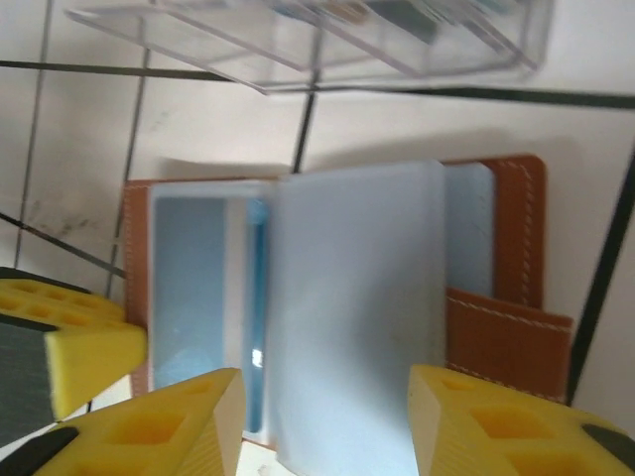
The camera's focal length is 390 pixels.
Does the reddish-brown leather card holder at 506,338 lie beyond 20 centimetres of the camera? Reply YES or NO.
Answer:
NO.
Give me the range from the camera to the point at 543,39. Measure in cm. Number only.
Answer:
10.6
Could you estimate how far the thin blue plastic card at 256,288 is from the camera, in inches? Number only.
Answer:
5.5
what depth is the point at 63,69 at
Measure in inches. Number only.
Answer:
9.0
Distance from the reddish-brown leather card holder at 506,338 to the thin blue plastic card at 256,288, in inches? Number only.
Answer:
3.2
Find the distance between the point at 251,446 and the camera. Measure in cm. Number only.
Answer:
15.6
